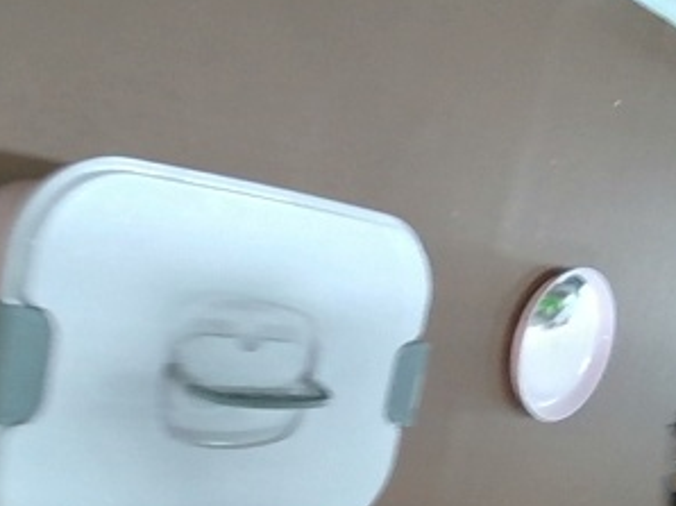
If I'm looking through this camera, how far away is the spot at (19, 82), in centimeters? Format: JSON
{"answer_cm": 58}
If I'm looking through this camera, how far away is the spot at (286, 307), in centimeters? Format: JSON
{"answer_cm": 58}
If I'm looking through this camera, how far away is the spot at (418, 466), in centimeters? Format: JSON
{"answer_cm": 93}
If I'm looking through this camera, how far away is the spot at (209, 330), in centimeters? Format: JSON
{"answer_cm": 54}
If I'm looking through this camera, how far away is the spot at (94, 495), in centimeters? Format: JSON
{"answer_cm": 49}
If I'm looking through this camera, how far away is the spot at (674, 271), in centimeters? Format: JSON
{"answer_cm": 123}
